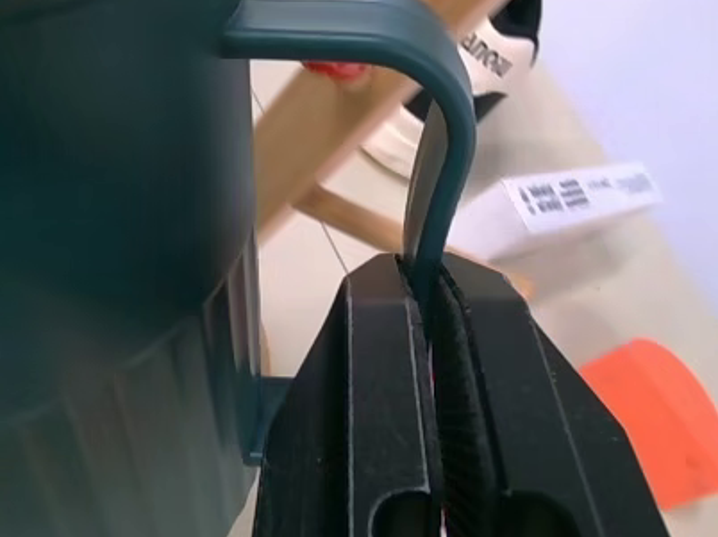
Say the depth of the point at (456, 132). [mm]
Answer: Its depth is about 77 mm.
How much distance separates the camera from the point at (259, 396) in mm?
Answer: 114 mm from the camera.
Say which is nearer to the lens: the point at (520, 211) or the point at (370, 270).
Answer: The point at (370, 270), I think.
